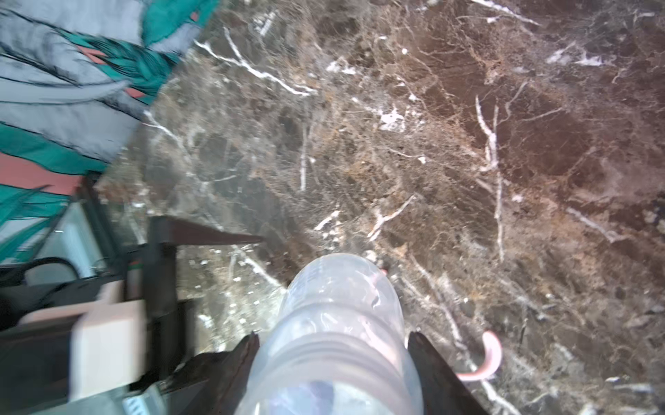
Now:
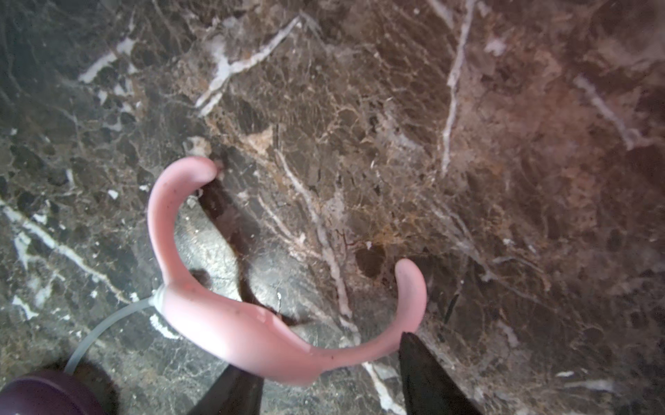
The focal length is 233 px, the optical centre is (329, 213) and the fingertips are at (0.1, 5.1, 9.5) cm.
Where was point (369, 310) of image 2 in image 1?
[472, 337]
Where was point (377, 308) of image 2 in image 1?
[476, 335]
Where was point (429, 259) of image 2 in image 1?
[502, 307]
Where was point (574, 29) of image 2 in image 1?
[559, 187]
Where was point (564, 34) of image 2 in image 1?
[554, 189]
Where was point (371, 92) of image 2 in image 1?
[455, 224]
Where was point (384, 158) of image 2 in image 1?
[467, 255]
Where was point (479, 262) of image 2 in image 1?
[534, 308]
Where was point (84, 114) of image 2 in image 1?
[316, 243]
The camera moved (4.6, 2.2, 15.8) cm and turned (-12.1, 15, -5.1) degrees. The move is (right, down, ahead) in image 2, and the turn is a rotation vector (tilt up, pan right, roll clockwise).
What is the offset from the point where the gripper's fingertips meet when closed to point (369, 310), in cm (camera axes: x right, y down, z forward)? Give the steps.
Same point in image 1: (472, 337)
Lens distortion: small, but non-square pixels can throw off triangulation
Depth by eye: about 12.9 cm
Right of the camera: about 2.2 cm
Down from the camera: about 5.0 cm
From the fingertips = (right, down, depth) - fingertips = (2.2, 5.0, 12.9) - (0.1, 5.1, 9.5) = (2.1, -0.1, 3.4) cm
Between the fingers? no
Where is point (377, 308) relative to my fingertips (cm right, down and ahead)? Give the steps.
Same point in image 1: (476, 335)
Lens distortion: small, but non-square pixels can throw off triangulation
Depth by eye: about 12.8 cm
Right of the camera: about 2.6 cm
Down from the camera: about 4.9 cm
From the fingertips = (right, down, depth) - fingertips = (2.6, 4.9, 12.8) - (0.1, 5.1, 9.5) = (2.5, -0.2, 3.3) cm
Between the fingers? no
